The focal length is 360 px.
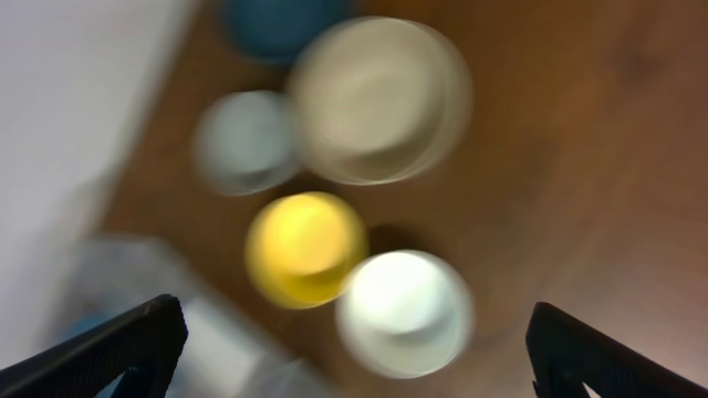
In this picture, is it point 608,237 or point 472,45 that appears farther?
point 472,45

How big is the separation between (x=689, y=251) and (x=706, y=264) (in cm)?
1.6

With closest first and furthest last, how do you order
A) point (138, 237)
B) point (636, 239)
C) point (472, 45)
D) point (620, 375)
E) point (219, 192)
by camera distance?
1. point (620, 375)
2. point (636, 239)
3. point (472, 45)
4. point (219, 192)
5. point (138, 237)

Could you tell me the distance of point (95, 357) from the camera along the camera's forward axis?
0.07m

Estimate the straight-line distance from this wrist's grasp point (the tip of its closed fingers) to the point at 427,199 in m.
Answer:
0.31

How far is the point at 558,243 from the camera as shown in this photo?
0.35 metres

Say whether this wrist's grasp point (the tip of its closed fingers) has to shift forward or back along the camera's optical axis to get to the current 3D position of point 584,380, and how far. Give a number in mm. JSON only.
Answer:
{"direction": "back", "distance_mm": 23}

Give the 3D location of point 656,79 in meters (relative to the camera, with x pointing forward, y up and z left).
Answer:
(0.335, 0.112, -0.288)

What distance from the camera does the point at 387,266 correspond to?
15.34 inches

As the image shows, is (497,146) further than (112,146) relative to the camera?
No

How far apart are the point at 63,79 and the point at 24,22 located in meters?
0.07

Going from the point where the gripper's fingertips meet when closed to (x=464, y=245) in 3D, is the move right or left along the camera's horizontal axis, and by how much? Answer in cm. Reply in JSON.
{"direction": "right", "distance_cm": 11.9}

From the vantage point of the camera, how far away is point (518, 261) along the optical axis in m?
0.36

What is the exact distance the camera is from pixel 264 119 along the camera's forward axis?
45.1 cm

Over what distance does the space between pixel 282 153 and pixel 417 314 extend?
0.808ft

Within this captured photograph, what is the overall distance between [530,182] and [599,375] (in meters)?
0.33

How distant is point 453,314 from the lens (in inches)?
14.79

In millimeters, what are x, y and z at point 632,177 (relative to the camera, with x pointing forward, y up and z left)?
(336, 19, -266)

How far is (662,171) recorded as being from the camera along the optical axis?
32.9 centimetres

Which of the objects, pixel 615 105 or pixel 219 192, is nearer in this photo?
pixel 615 105

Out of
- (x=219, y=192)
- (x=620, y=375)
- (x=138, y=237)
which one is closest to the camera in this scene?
(x=620, y=375)

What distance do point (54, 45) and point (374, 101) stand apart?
0.36 meters

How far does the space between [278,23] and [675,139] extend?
44.8cm

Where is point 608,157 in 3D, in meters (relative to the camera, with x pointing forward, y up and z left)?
(0.343, 0.039, -0.249)

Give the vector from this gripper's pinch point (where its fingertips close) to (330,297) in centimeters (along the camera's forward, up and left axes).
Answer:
(29.2, -7.3, 2.2)

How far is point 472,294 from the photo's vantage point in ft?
1.22

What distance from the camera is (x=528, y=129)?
36.6cm
